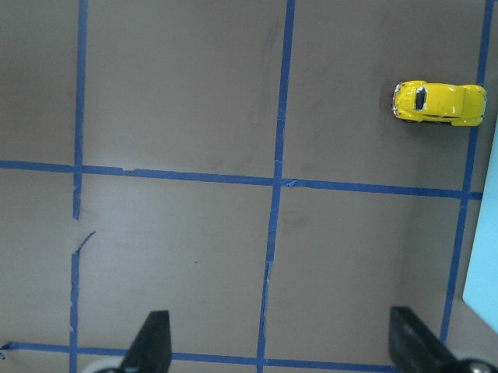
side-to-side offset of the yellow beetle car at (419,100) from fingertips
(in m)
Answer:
Right by 0.179 m.
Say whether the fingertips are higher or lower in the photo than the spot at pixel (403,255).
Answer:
Lower.
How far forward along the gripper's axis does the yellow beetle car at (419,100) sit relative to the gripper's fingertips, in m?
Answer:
0.262 m.
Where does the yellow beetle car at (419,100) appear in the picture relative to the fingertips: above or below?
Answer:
Above.
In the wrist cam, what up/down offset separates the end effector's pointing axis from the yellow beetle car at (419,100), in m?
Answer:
Up by 0.133 m.
